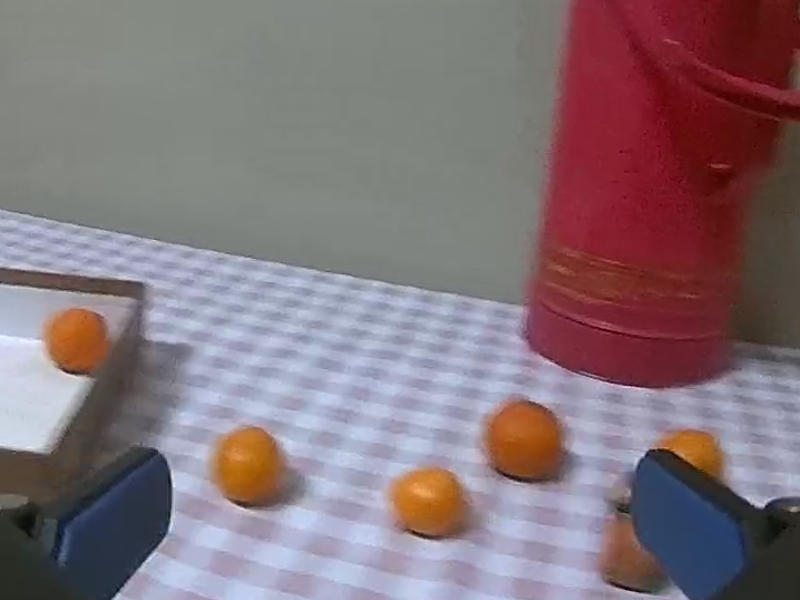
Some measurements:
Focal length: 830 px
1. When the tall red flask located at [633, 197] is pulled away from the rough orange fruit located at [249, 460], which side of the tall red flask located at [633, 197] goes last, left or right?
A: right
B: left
B
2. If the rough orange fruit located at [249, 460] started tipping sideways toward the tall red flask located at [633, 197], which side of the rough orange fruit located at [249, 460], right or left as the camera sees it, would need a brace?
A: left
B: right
B
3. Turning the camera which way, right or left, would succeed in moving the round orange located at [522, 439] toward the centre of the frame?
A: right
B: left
A
